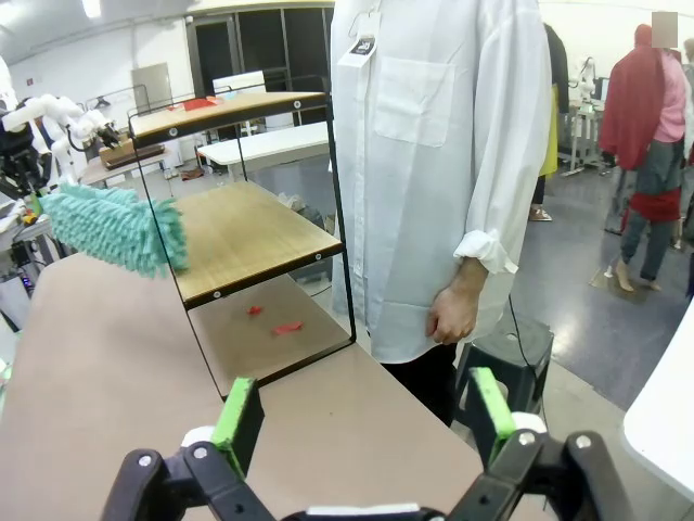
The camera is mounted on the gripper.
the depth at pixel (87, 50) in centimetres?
402.0

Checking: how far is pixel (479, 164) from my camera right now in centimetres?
55.8

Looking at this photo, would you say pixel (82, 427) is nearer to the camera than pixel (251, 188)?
Yes

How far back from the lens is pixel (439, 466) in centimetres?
37.1

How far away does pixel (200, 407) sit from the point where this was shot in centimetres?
46.9

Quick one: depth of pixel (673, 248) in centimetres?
218.9

